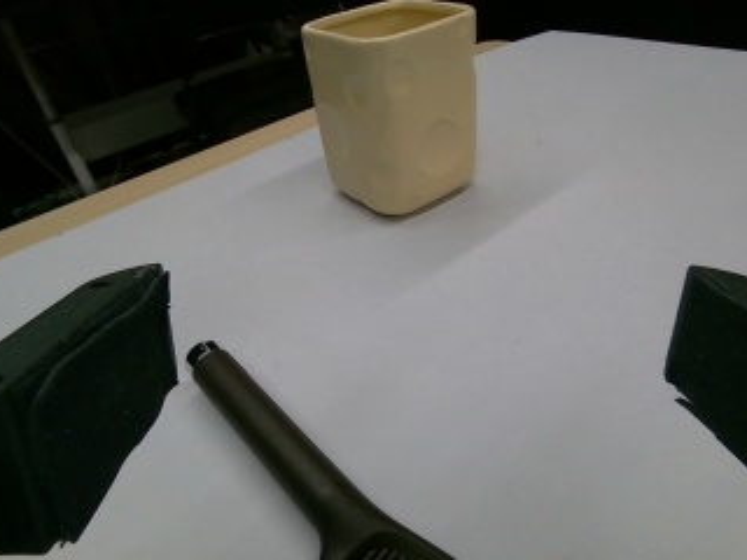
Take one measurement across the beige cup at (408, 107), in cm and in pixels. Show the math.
True size ≈ 9.7 cm
Endpoints: (316, 107), (475, 107)
Apparent size = 475 − 316 = 159 px
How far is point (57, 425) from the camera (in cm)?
6.3
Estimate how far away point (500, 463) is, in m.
0.187
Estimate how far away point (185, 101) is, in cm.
128.1
